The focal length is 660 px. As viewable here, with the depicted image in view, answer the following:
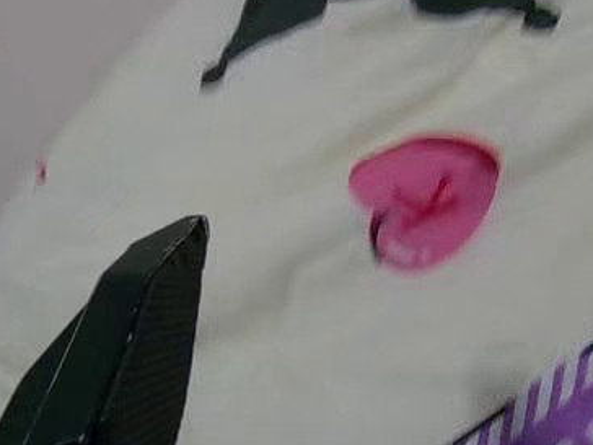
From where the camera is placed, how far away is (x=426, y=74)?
10.48 inches

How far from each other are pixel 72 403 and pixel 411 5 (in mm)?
256

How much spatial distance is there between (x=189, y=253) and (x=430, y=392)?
12.7 cm

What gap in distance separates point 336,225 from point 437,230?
0.135ft

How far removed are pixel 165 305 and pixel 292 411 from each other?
15.1 cm

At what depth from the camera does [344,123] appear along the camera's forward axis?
27.3 cm

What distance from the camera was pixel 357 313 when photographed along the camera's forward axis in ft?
0.762

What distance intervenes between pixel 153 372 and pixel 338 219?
0.569 ft

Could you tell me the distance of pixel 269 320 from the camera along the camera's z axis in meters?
0.251

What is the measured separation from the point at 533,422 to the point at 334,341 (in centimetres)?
7.3

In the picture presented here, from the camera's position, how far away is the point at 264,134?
0.960 ft

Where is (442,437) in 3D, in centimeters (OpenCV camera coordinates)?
(4.3, 6.3, 19.9)

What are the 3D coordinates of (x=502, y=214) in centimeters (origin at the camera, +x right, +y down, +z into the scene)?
(7.0, -0.3, 21.9)

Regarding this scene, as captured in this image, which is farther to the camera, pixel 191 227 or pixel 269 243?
pixel 269 243

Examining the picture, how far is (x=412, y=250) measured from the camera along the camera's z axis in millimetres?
232

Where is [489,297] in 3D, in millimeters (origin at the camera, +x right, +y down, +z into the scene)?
(61, 24, 207)

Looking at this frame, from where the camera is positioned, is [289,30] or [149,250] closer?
[149,250]

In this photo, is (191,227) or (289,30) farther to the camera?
(289,30)

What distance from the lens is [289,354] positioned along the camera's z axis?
0.240m

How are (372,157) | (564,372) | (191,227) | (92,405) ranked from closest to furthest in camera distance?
(92,405), (191,227), (564,372), (372,157)

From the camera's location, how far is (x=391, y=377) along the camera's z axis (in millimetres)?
215

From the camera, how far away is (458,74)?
0.851ft

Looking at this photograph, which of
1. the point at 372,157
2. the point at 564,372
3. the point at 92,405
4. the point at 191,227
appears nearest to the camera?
the point at 92,405
